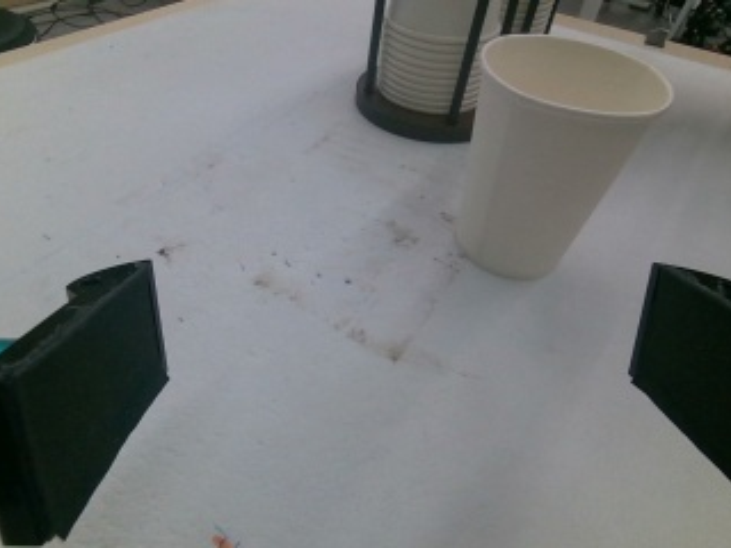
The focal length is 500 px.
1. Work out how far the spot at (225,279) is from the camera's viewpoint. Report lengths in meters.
Estimated at 0.220 m.
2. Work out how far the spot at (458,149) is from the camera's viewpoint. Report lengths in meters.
Estimated at 0.323 m.
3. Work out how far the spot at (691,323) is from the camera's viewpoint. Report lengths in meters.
Estimated at 0.072 m.
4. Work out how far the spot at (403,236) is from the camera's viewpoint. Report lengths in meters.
Estimated at 0.255 m.
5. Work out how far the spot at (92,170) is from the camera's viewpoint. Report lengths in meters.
Estimated at 0.270 m.
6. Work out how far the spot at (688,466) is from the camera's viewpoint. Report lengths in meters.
Estimated at 0.177 m.
